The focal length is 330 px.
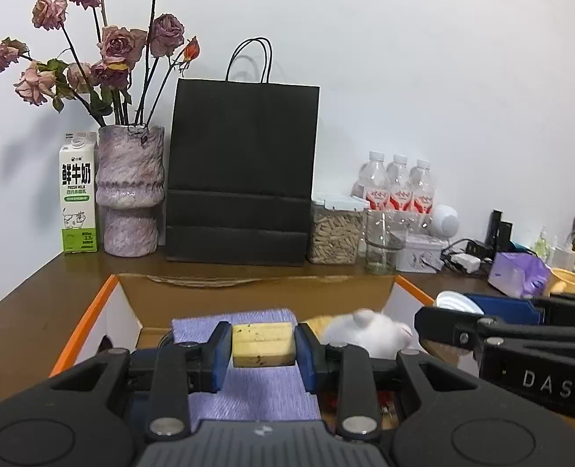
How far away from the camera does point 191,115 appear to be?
52.9 centimetres

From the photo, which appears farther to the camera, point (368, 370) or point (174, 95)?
point (174, 95)

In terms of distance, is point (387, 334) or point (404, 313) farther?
point (404, 313)

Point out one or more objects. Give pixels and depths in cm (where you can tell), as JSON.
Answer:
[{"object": "soft white plush toy", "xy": [373, 331], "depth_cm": 21.1}, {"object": "fuzzy lilac cloth", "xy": [263, 386], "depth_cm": 21.3}, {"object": "pale yellow rectangular block", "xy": [264, 344]}]

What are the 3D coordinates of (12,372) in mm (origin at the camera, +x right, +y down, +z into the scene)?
(-267, 133, 215)

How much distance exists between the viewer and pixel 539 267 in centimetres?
55.0

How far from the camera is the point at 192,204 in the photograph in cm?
56.0

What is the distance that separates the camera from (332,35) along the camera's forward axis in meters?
0.62

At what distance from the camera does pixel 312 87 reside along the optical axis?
21.15 inches

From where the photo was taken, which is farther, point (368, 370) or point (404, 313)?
point (404, 313)

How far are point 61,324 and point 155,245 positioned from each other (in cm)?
29.7

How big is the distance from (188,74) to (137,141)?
0.20 m

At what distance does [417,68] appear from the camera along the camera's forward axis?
0.67 metres

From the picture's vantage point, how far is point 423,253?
0.64m

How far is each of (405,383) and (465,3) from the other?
0.99 metres

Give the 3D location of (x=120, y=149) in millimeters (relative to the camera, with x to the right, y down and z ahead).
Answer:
(-284, -148, 501)

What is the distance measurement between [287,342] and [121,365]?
2.84 inches

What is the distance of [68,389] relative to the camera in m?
0.07
